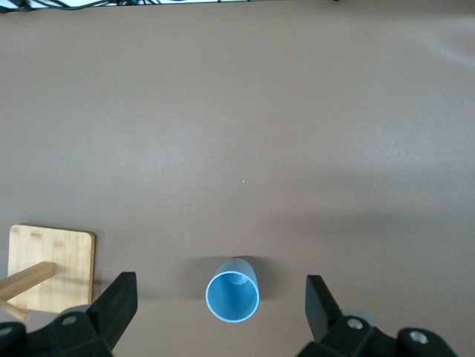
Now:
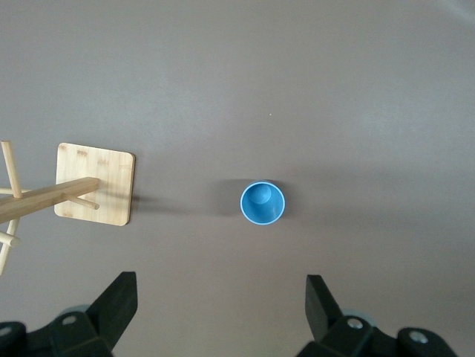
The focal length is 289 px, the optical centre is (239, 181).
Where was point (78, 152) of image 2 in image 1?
[31, 234]
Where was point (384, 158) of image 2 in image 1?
[382, 224]
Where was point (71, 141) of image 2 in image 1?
[24, 223]
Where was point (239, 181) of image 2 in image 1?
[210, 259]
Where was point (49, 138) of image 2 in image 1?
[1, 220]
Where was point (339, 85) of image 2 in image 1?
[320, 144]
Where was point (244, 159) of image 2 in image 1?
[217, 234]
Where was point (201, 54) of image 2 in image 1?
[162, 120]
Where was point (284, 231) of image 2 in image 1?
[269, 315]
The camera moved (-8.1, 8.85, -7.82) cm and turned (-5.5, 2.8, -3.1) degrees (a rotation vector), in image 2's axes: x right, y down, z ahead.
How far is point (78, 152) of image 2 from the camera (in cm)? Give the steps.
Same point in image 1: (31, 234)
Lens distortion: small
Without the rotation = (31, 234) rotated by (5.5, -2.8, 3.1) degrees = (9, 195)
Shift in x = 9 - 78 = -69 px
Pixels from centre = 9 - 239 = -230 px
Depth = (focal length · move right - pixels from centre · move ahead) / shift = (289 · (-8.1) - (-230) · (-7.82)) / (-69) = (-2340.9 - 1798.6) / (-69) = -4139.5 / (-69) = 60.0 cm
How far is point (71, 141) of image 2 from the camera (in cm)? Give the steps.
Same point in image 1: (24, 223)
Lens distortion: small
Without the rotation = (24, 223) rotated by (5.5, -2.8, 3.1) degrees = (2, 184)
Shift in x = 2 - 71 = -69 px
Pixels from centre = 2 - 239 = -237 px
Depth = (focal length · move right - pixels from centre · move ahead) / shift = (289 · (-8.1) - (-237) · (-7.82)) / (-69) = (-2340.9 - 1853.34) / (-69) = -4194.24 / (-69) = 60.8 cm
